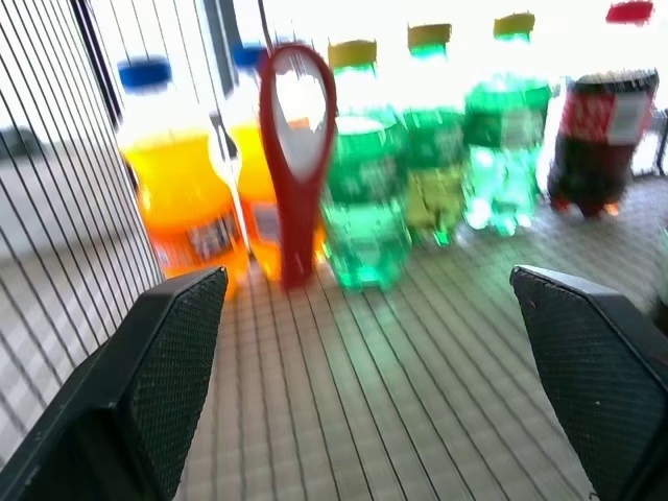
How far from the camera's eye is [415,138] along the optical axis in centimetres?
30.0

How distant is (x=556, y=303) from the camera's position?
0.083 m

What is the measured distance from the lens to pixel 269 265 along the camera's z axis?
312 mm

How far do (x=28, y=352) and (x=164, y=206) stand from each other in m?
0.139

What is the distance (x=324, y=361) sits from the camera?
246mm

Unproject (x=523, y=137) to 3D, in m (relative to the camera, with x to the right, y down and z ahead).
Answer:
(0.143, -0.084, 0.313)

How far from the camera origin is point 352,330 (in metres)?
0.269

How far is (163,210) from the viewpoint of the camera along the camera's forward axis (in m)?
0.260

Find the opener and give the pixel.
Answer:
(294,157)

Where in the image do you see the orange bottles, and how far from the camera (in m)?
(179, 177), 0.256 m

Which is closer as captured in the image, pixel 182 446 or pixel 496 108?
pixel 182 446

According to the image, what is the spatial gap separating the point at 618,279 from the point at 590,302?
26.5cm

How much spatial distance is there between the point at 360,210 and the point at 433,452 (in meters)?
0.145

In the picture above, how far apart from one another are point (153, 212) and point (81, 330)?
0.109 m

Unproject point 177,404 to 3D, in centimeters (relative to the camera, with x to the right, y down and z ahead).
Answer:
(-2.7, 2.7, 7.1)

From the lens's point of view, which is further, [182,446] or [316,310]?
[316,310]

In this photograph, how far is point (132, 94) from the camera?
0.778 feet

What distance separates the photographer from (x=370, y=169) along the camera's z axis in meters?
0.252

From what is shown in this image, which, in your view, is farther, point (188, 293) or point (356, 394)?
point (356, 394)
